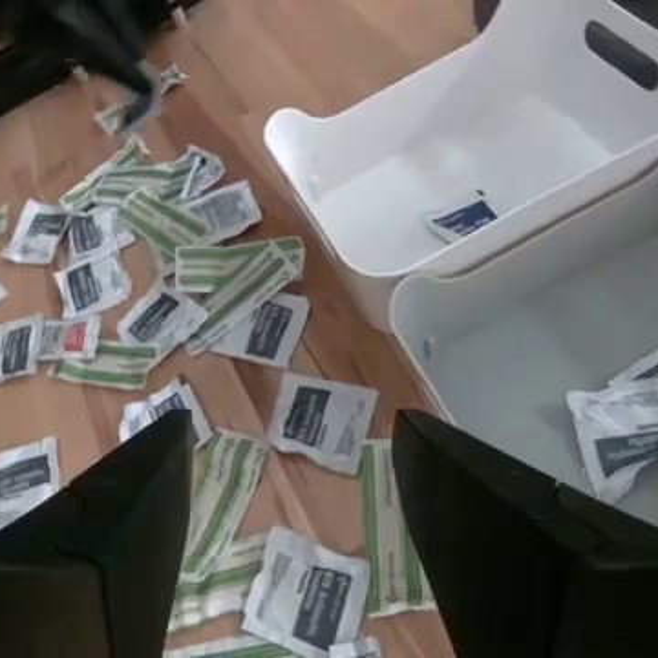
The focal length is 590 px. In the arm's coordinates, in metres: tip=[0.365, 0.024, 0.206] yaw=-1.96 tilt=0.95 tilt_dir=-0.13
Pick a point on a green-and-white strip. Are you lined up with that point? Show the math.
Green-and-white strip: at (399, 583)
Where the gripper would land if it went straight down: (420, 582)
Gap right in the picture ~ -0.010 m
Gap up in the picture ~ 0.000 m
Picture right, in the arm's axes = (cos(yaw), sin(yaw)) = (cos(-1.96), sin(-1.96)) = (-0.379, -0.925)
Picture up, in the arm's axes = (-sin(yaw), cos(yaw)) = (0.925, -0.379)
Move = gap right * picture right + gap up * picture up = -0.010 * (-0.379, -0.925) + 0.000 * (0.925, -0.379) = (0.004, 0.009) m
New position = tip + move = (0.365, 0.024) + (0.004, 0.009) = (0.369, 0.033) m
Distance to move = sqrt(0.004**2 + 0.009**2) = 0.010 m
Lined up (within 0.02 m)? 0.010 < 0.02, so yes
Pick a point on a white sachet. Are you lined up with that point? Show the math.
White sachet: at (309, 591)
Where the gripper would land if it went straight down: (420, 582)
Gap right in the picture ~ -0.053 m
Gap up in the picture ~ -0.002 m
Picture right, in the arm's axes = (cos(yaw), sin(yaw)) = (cos(-1.96), sin(-1.96)) = (-0.379, -0.925)
Picture up, in the arm's axes = (-sin(yaw), cos(yaw)) = (0.925, -0.379)
Move = gap right * picture right + gap up * picture up = -0.053 * (-0.379, -0.925) + (-0.002) * (0.925, -0.379) = (0.018, 0.050) m
New position = tip + move = (0.365, 0.024) + (0.018, 0.050) = (0.383, 0.074) m
Distance to move = sqrt(0.018**2 + 0.050**2) = 0.053 m
Lined up (within 0.02 m)? 0.053 >= 0.02, so no
